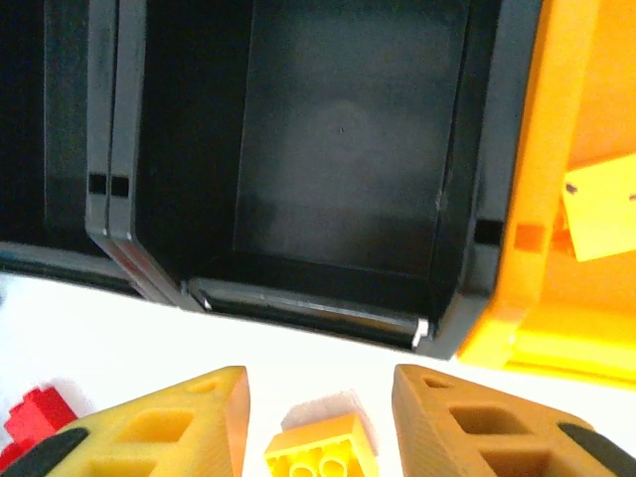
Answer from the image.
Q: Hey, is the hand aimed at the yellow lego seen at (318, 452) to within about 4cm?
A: No
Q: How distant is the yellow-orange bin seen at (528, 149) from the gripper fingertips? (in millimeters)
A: My estimate: 78mm.
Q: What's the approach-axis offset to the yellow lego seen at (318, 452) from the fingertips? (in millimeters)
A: Close to 54mm.
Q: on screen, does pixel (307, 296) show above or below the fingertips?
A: In the image, pixel (307, 296) is above the fingertips.
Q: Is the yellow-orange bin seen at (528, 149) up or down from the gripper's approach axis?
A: The gripper should go up.
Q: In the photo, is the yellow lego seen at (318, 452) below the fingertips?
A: Yes.
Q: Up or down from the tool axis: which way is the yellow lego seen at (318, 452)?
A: It's down.
